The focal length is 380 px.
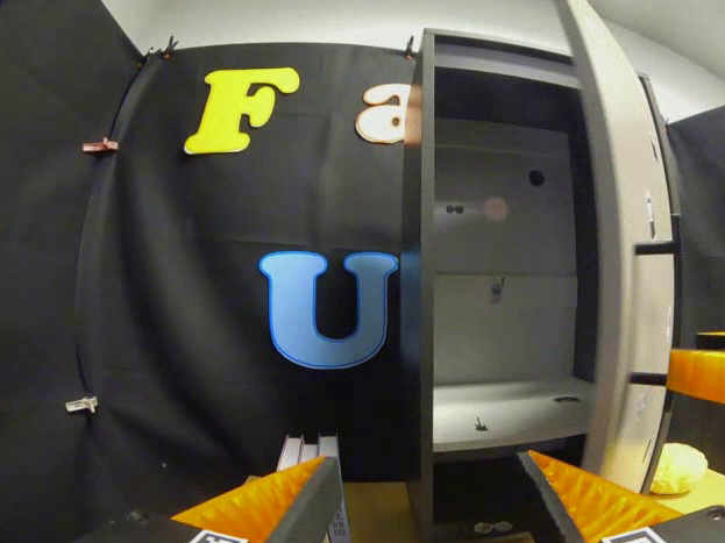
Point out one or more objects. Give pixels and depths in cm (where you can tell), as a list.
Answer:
- cabinet door (615,244)
- pale shelf (504,413): 50.3 cm

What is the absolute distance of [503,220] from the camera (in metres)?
0.71

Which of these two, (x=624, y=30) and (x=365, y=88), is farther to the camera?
(x=624, y=30)

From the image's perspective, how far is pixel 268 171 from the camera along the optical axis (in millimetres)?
865

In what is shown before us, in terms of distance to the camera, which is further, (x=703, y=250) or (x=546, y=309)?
(x=703, y=250)

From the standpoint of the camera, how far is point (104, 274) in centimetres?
82.0

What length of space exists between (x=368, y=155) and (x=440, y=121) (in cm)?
21.8

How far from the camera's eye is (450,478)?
60.2 cm

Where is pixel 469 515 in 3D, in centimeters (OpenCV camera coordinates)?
(15.5, 45.4, 46.7)

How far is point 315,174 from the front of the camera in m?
0.87

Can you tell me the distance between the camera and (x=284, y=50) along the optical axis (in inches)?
35.18

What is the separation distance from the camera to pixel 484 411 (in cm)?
51.7

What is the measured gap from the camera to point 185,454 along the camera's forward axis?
0.81 m

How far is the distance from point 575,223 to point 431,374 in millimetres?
550

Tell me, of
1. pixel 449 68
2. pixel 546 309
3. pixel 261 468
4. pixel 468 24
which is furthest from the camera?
pixel 468 24

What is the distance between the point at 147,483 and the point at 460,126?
1367 mm

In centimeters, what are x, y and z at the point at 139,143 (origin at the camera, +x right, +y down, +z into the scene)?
(-63.7, -40.0, 84.8)

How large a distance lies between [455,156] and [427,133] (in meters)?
0.34
